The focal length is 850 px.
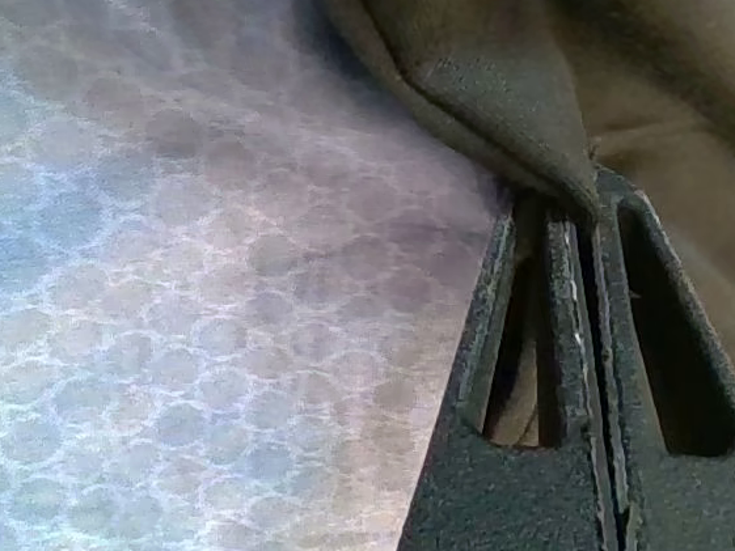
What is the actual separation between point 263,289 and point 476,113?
3.9 centimetres

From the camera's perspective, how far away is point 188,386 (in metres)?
0.12

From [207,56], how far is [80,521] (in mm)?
67

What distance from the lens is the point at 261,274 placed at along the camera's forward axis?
12.2 cm

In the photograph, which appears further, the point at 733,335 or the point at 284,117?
the point at 733,335

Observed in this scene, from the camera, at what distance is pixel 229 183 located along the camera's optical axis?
11.4 cm

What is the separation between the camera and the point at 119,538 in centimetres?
13.0

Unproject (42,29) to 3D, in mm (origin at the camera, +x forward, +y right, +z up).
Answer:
(96, -34, 27)

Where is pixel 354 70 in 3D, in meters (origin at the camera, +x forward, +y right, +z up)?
(0.111, -0.001, 0.027)

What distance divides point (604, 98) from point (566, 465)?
0.235 ft

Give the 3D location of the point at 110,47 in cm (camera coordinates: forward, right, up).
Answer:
(10.0, -2.9, 2.6)

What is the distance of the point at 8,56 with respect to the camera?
96 millimetres

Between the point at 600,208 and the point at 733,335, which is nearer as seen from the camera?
the point at 600,208

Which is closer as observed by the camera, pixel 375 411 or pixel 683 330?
pixel 683 330

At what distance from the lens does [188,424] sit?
0.414 feet

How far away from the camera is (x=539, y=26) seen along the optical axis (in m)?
0.12

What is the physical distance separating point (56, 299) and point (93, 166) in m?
0.02

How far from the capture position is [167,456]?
0.13m

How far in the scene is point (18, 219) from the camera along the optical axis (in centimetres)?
10.3

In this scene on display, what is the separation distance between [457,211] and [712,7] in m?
0.05
